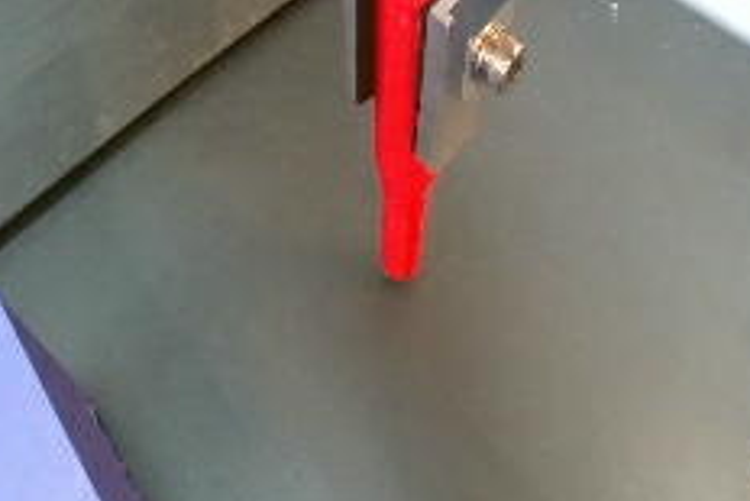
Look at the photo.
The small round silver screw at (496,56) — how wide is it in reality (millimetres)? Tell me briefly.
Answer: 14 millimeters, roughly.
